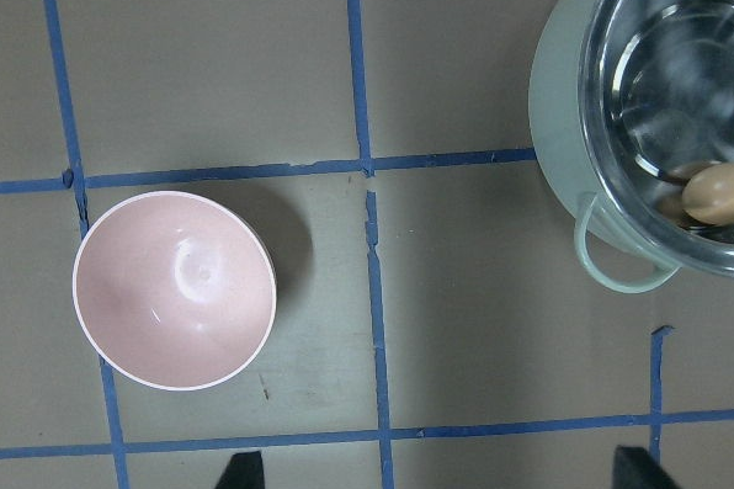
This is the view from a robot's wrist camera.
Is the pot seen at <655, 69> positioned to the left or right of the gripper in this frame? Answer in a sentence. To center on the pot, the arm must translate right.
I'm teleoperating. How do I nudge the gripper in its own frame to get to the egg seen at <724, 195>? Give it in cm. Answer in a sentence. Relative to the jaws and in their own frame, the egg seen at <724, 195> is 19.5 centimetres to the right, 7.5 centimetres up and 20.7 centimetres forward.
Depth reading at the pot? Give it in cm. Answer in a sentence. The z-distance from the camera to the pot is 41.1 centimetres.
